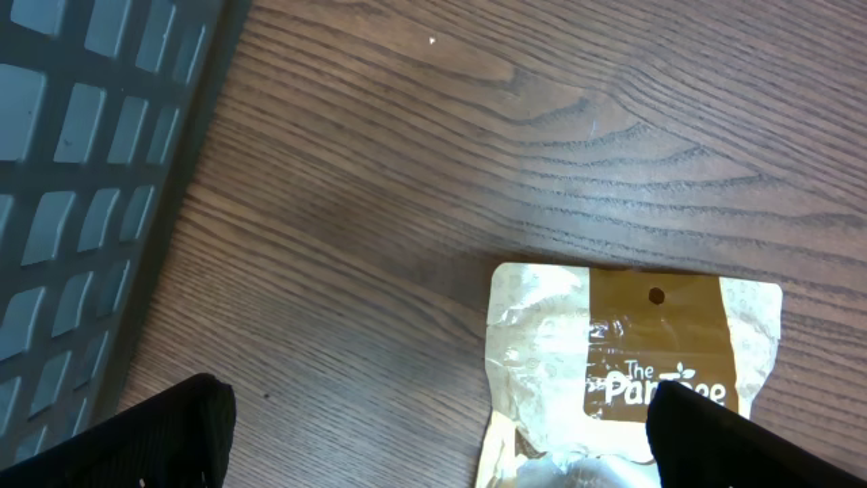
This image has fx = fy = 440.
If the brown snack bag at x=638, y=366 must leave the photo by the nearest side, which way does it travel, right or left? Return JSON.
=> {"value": "right"}
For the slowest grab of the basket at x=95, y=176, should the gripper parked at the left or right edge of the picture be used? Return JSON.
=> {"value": "right"}
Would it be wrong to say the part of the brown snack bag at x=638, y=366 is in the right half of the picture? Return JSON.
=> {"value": "no"}
